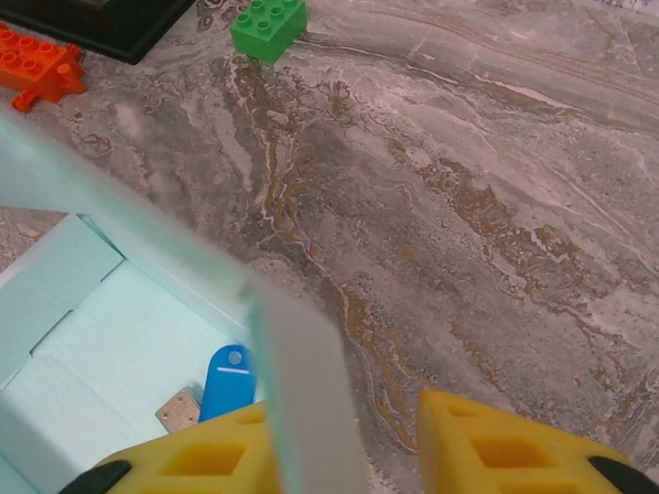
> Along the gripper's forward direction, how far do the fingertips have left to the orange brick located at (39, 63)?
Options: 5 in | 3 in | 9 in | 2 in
9 in
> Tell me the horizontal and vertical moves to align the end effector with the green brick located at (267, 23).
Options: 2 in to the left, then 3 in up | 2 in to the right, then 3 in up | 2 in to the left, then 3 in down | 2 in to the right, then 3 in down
2 in to the left, then 3 in up
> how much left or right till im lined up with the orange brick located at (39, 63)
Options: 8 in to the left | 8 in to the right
8 in to the left
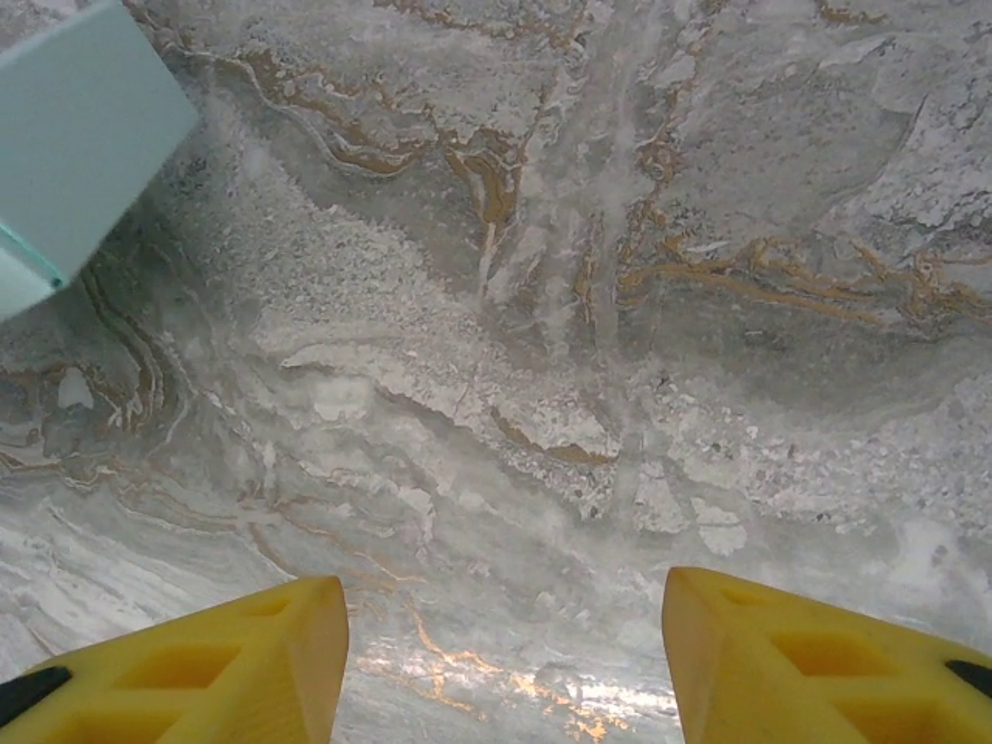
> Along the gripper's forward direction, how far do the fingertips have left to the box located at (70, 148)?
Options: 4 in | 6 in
4 in
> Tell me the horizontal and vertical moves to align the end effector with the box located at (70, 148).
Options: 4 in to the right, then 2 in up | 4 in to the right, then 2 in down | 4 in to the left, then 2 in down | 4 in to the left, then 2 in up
4 in to the left, then 2 in up
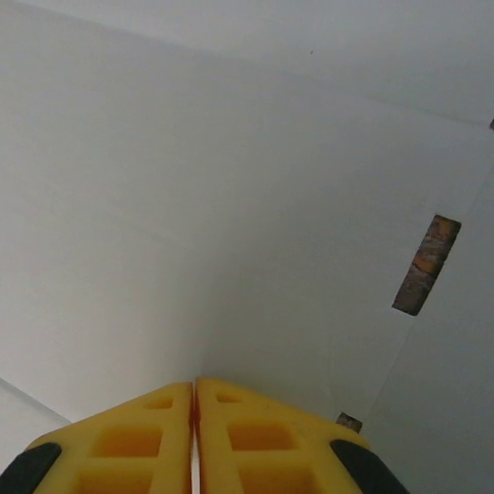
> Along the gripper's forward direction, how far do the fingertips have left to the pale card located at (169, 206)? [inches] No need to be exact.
1 in
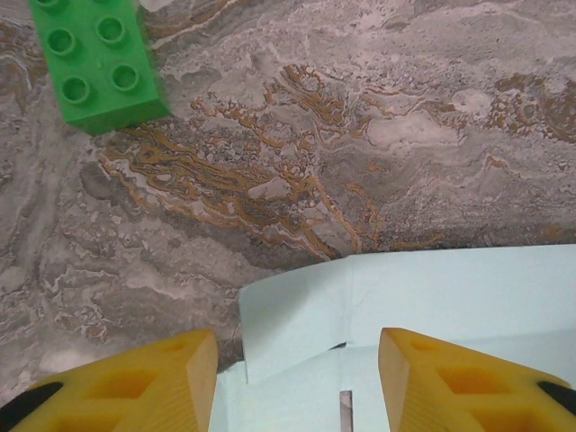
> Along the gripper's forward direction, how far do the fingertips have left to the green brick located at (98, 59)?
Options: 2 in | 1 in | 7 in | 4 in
2 in
